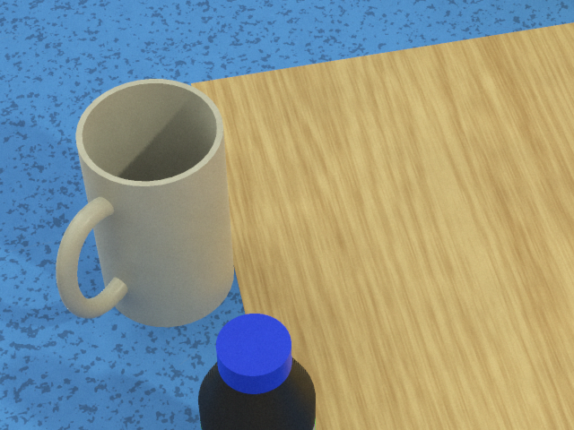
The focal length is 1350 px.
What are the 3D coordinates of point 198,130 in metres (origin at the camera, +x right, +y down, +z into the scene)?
(-0.044, -0.042, 0.672)

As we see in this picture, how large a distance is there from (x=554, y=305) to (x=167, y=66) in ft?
0.917

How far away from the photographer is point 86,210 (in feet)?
2.049

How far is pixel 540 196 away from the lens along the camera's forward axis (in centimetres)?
75.2

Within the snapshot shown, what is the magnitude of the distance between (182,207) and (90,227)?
44mm

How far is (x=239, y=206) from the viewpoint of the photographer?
751 millimetres

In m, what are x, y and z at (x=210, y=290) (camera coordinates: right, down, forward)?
(-0.039, 0.039, 0.692)

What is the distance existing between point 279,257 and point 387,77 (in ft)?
0.496

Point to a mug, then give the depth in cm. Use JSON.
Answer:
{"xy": [152, 221], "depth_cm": 63.4}

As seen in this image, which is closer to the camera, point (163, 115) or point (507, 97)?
point (163, 115)

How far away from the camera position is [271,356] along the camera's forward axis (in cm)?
53.2

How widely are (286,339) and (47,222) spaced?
25.1cm

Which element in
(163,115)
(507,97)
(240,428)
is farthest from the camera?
(507,97)

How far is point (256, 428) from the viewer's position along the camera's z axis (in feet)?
1.792

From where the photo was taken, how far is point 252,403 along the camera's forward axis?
1.775ft

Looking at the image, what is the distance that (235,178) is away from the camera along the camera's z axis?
764mm

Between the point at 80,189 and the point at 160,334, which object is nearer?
the point at 160,334

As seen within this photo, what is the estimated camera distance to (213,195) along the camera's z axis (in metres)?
0.644
